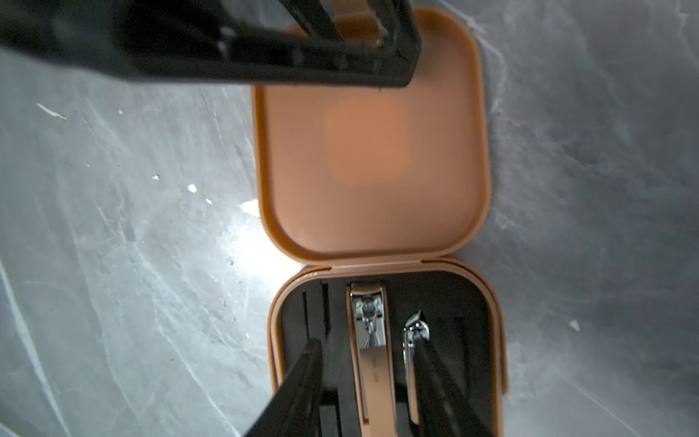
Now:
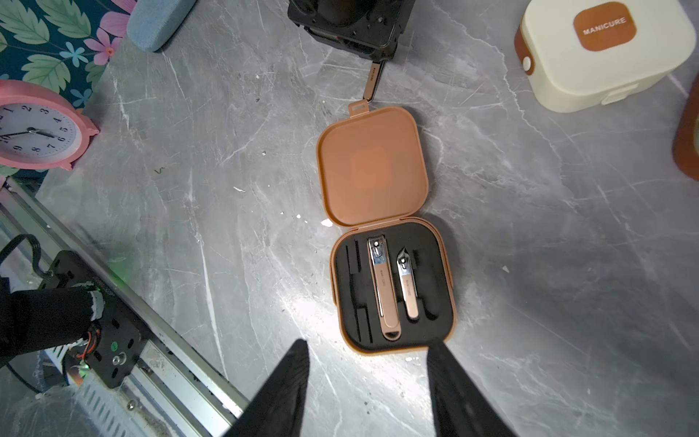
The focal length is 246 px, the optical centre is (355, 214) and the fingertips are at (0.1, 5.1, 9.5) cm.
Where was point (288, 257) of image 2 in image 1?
[175, 268]
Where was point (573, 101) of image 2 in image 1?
out of view
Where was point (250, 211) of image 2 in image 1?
[84, 164]
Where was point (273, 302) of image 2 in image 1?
[152, 344]
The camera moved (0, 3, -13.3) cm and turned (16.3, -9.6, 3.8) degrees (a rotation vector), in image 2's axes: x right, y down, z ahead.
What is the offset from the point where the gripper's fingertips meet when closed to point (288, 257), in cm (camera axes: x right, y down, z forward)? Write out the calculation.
Match in image 1: (175, 268)
Lens distortion: small
Corrected for the turn = (175, 268) rotated by (-16.3, 9.6, -3.8) degrees = (222, 349)
Parallax in y = 349 - 257 = 92 px
Pixels from centre = 349 - 214 = 135 px
Depth = (focal length * move down - pixels from centre * move ahead) / parallax = (246 * 3 - 135 * (-13.3)) / 92 = (738 - (-1795.5)) / 92 = 2533.5 / 92 = 27.5 cm
Right of the camera: about -7.6 cm
Down from the camera: about 4.5 cm
Offset = (right, down, depth) - fingertips = (-7.6, 4.5, 27.5) - (0.1, 5.1, 9.5) = (-7.7, -0.6, 18.0) cm
Is that point where the fingertips would close? no
